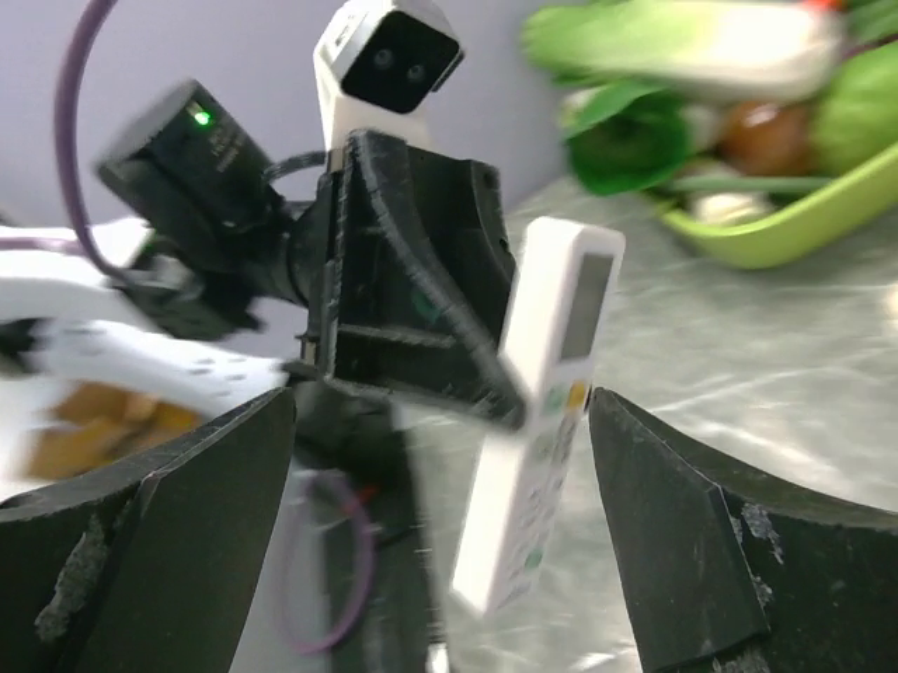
How far do the arm's fingertips sit from the white remote control seen at [566, 281]? Use cm. Answer in JSON.

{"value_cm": 6.1}

